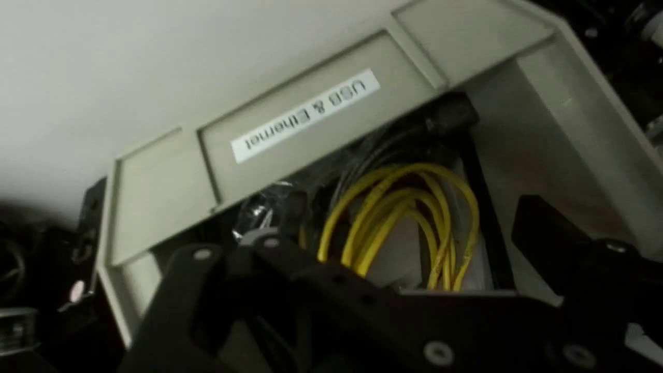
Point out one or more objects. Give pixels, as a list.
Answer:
- yellow cable [409,201]
- pale grey toolbox [306,119]

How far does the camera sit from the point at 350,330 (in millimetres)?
80

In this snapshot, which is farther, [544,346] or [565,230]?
[565,230]

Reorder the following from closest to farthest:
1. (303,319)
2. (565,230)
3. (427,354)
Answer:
1. (427,354)
2. (303,319)
3. (565,230)

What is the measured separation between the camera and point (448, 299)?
0.09m

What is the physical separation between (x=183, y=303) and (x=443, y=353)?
57mm

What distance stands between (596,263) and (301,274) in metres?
0.08

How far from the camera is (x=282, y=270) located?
0.330 ft

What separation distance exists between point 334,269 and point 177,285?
3.9 cm

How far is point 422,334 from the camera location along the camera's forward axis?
0.07m

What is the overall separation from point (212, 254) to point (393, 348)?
0.191 feet

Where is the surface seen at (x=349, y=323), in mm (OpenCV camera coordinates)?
(3, 28, 80)

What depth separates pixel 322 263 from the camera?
9.6cm

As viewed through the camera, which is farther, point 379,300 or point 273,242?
point 273,242

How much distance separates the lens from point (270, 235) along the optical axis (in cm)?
11.6

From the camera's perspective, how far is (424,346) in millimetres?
68

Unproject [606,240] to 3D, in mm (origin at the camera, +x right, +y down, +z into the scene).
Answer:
(84, 16, 116)

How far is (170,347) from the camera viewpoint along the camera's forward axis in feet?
0.25
